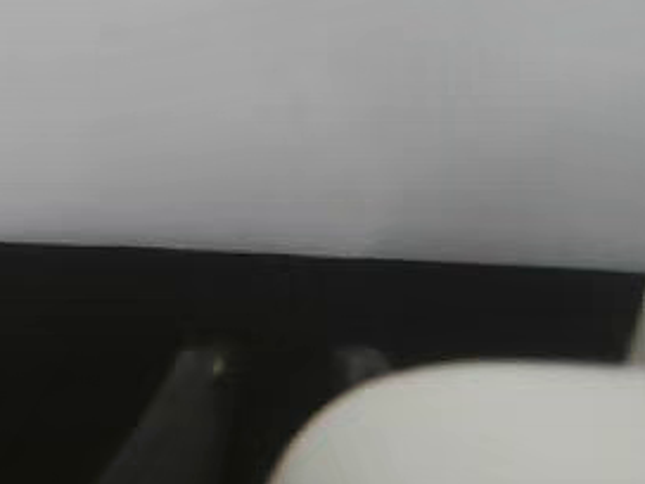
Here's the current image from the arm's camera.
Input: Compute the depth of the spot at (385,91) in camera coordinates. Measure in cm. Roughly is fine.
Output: 28 centimetres
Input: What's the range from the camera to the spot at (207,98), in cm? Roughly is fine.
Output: 28 centimetres
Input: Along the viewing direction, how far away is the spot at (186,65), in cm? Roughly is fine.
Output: 27 centimetres
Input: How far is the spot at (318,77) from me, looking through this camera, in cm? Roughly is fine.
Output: 27 centimetres
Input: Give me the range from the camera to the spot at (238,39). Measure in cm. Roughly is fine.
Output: 27 centimetres
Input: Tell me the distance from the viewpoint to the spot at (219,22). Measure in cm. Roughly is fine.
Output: 26 centimetres
